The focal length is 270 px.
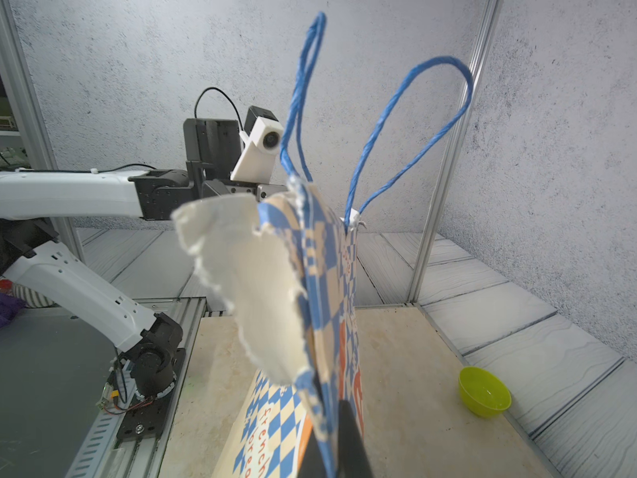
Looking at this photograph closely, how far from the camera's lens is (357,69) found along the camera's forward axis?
0.659 metres

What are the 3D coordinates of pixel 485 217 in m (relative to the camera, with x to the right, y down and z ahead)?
(0.443, -0.050, 0.682)

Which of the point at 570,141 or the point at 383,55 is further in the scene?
the point at 383,55

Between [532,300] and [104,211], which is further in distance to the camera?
[532,300]

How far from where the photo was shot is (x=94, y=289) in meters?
0.434

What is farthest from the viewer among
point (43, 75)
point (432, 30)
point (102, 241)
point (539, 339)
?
point (102, 241)

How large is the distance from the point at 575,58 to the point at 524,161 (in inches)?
7.19

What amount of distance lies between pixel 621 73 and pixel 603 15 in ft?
0.366

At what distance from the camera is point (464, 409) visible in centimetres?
54.9

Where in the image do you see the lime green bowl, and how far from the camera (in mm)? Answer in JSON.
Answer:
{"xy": [484, 390], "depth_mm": 575}

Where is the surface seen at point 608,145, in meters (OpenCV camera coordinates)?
(0.513, -0.153, 0.446)

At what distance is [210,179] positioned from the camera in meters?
0.365

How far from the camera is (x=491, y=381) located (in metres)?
0.575

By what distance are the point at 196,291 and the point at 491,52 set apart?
1.004 m

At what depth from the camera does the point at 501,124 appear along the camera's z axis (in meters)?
0.640

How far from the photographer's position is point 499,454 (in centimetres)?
46.9

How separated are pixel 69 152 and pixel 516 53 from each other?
1.025m

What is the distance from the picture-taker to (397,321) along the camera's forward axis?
805 mm
